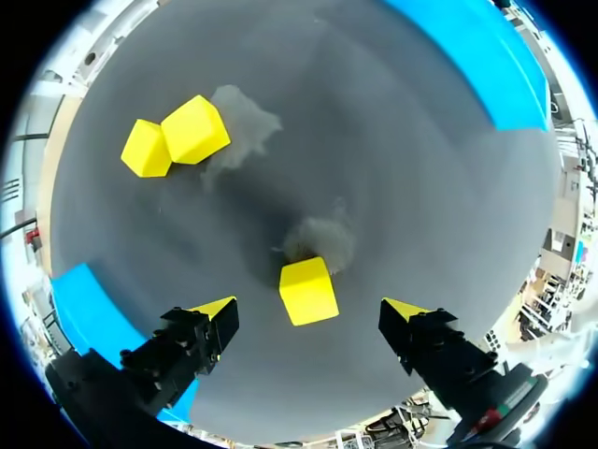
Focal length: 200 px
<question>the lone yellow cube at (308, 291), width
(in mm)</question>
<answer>30</answer>
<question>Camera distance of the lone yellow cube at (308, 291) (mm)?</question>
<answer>107</answer>
